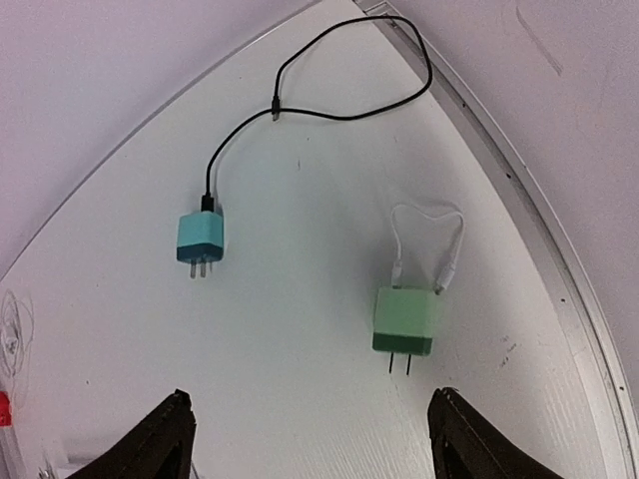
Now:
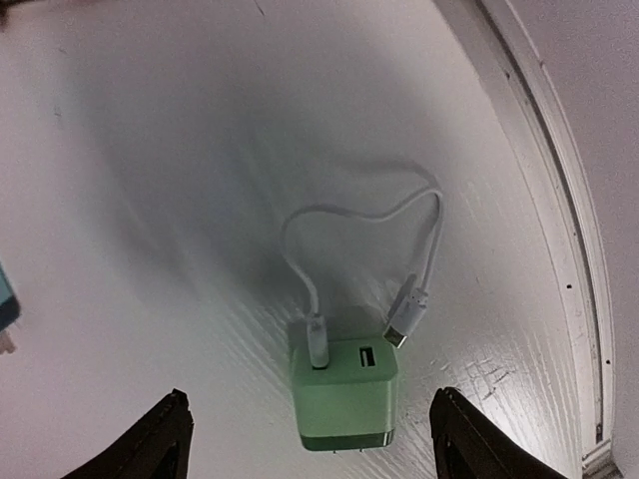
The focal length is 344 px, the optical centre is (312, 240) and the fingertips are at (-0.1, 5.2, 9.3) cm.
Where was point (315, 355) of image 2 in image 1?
[394, 278]
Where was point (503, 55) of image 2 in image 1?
[505, 164]
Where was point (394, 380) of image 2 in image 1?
[433, 300]
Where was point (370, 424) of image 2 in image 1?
[416, 328]
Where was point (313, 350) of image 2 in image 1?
[393, 276]
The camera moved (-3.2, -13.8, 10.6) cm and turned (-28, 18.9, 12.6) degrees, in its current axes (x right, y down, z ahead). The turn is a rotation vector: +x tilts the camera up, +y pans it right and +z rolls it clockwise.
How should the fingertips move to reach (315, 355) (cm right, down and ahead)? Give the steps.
Same point in image 1: (394, 278)
Lens distortion: small
Without the rotation = (394, 278) rotated by (28, -18.9, -12.6) degrees = (266, 97)
Disparity in y = 97 - 355 = -258 px
Pixels from centre = 97 - 240 = -143 px
Depth = (focal length * move down - pixels from centre * move ahead) / disparity = (344 * (-13.8) - (-143) * 10.6) / (-258) = (-4747.2 - (-1515.8)) / (-258) = -3231.4 / (-258) = 12.5 cm
Right of the camera: about 0.1 cm
Down from the camera: about 4.4 cm
From the fingertips = (right, down, depth) - fingertips = (0.1, 4.4, 12.5) - (-0.1, 5.2, 9.3) = (0.2, -0.8, 3.2) cm
If I closed now, would that point be between the fingertips? no
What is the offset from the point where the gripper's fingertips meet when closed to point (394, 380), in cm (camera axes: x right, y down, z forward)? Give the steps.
Same point in image 1: (433, 300)
Lens distortion: large, but it has little effect on this depth
Without the rotation = (433, 300) rotated by (28, -18.9, -12.6) degrees = (307, 113)
Disparity in y = 113 - 380 = -267 px
Pixels from centre = 113 - 240 = -127 px
Depth = (focal length * move down - pixels from centre * move ahead) / disparity = (344 * (-13.8) - (-127) * 10.6) / (-267) = (-4747.2 - (-1346.2)) / (-267) = -3401 / (-267) = 12.7 cm
Right of the camera: about 3.3 cm
Down from the camera: about 5.6 cm
From the fingertips = (right, down, depth) - fingertips = (3.3, 5.6, 12.7) - (-0.1, 5.2, 9.3) = (3.4, 0.4, 3.4) cm
If I closed now, would that point be between the fingertips? no
